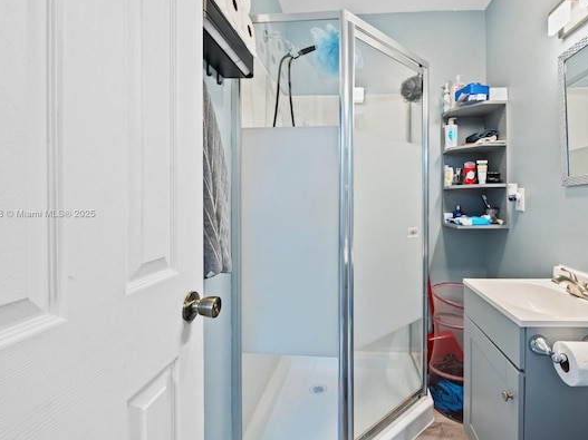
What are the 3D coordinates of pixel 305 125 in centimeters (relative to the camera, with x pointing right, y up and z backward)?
(5, 41, -136)

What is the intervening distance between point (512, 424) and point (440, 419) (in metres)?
0.88

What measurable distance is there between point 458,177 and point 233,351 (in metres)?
1.77

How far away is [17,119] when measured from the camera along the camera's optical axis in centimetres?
32

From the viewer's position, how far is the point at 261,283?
4.55 feet

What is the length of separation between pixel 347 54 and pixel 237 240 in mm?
912

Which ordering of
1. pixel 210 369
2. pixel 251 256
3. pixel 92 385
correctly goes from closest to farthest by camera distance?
pixel 92 385 → pixel 210 369 → pixel 251 256

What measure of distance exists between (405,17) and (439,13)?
229 millimetres

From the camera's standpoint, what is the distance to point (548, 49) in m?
1.50

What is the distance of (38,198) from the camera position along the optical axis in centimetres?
34

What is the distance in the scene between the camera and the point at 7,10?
304mm

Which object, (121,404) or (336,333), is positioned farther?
(336,333)

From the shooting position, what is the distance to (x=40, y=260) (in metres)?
0.34

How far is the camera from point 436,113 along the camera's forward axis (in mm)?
2203

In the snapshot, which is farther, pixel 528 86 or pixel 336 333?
pixel 528 86

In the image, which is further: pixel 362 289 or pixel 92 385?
pixel 362 289

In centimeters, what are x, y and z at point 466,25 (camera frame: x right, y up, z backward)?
(122, 138, -217)

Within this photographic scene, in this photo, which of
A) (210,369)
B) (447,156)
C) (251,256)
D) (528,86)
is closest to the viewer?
(210,369)

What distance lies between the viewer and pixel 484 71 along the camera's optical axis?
85.3 inches

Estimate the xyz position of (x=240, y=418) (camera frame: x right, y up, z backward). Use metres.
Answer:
(-0.23, -0.85, -1.40)

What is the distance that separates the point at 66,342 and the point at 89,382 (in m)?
0.07

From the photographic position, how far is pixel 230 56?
1.00 metres

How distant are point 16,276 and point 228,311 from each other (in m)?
1.06
